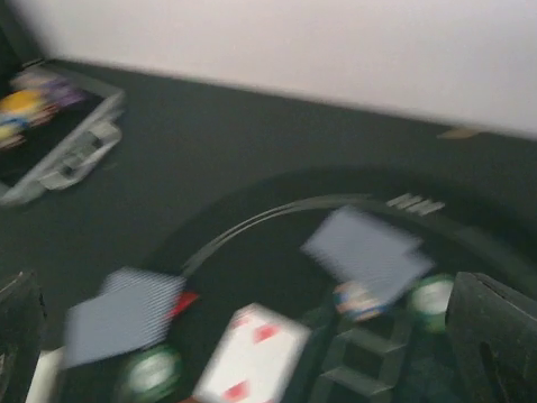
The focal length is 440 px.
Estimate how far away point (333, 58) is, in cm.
53.2
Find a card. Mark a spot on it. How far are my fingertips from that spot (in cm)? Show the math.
Where the fingertips would meet: pixel (246, 298), depth ≈ 9.6 cm
Card: pixel (249, 371), depth ≈ 38.4 cm
Forward = object depth - fingertip depth = 38.4 - 9.6 = 28.8 cm
Right of the fingertips ≈ 1.2 cm
Down from the fingertips ≈ 16.5 cm
Total distance = √(forward² + right² + down²) = √(28.8² + 1.2² + 16.5²) = 33.2 cm
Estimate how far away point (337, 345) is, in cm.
38.4
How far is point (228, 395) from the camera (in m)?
0.374
